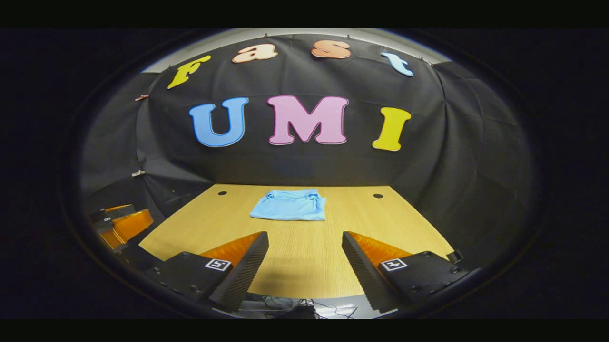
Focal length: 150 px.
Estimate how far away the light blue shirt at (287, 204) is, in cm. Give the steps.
Physical span ≈ 17.4 cm
Edge pixels: (256, 204), (324, 204)
Apparent span = 324 - 256 = 68 px
Depth = focal length · physical span / apparent span = 150 · 17.4 / 68 = 38.4 cm
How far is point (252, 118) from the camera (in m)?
0.367
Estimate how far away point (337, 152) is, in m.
0.422
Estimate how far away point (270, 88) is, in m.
0.326
